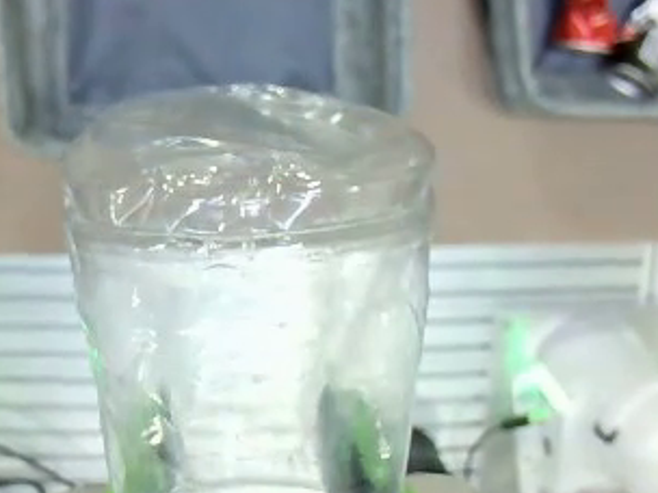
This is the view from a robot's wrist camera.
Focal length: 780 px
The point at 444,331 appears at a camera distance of 33 inches.
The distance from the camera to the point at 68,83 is 23 inches.
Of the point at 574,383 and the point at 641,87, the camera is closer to the point at 641,87.
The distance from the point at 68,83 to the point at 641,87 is 18 inches.
